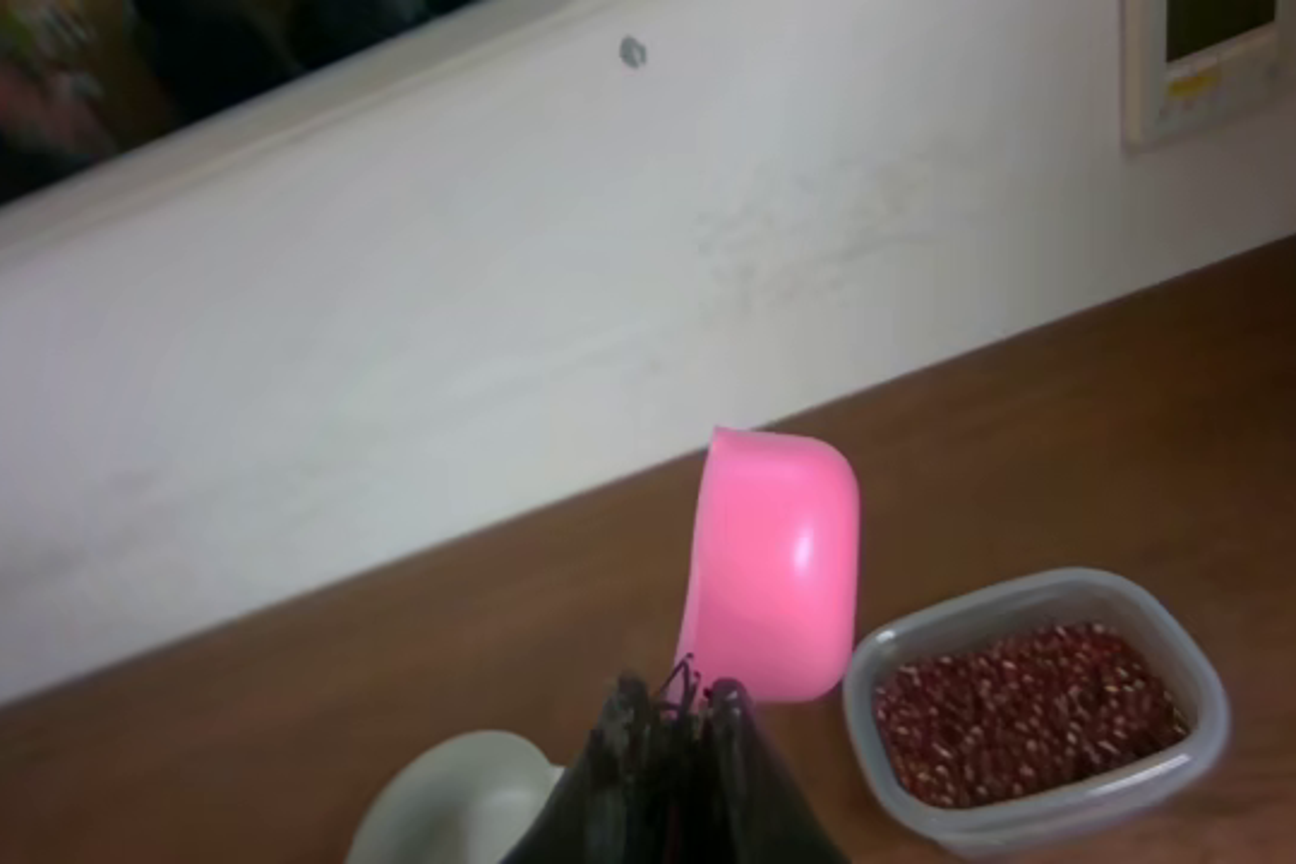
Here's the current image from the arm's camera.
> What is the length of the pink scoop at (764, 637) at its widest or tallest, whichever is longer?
Estimated 1.5 inches.
